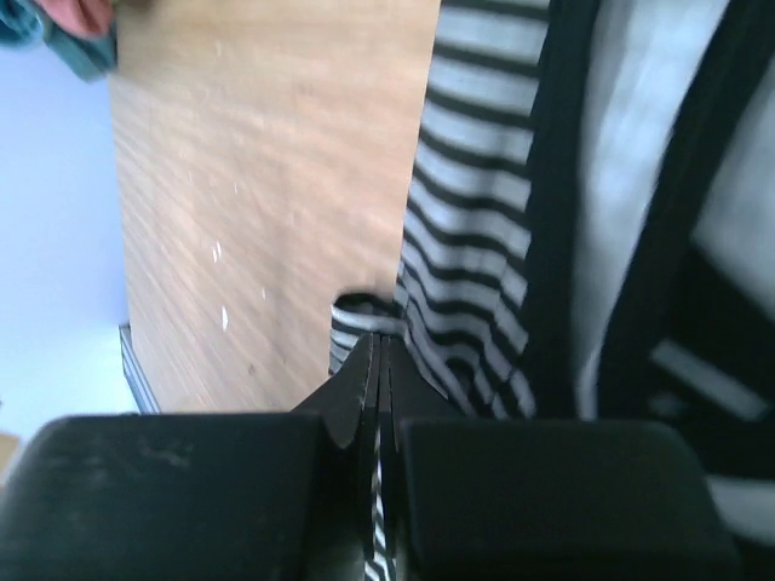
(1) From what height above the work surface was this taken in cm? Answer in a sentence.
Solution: The camera is at 9.5 cm.
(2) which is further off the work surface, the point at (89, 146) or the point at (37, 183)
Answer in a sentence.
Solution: The point at (37, 183) is higher.
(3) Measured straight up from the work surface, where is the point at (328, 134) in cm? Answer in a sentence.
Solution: Its height is 0.0 cm.
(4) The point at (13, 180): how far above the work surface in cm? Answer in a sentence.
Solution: Its height is 9.4 cm.
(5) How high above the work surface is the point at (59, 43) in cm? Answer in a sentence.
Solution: It's 4.7 cm up.
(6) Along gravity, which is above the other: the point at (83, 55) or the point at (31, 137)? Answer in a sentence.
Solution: It's the point at (31, 137).
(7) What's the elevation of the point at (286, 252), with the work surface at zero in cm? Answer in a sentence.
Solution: Its height is 0.0 cm.
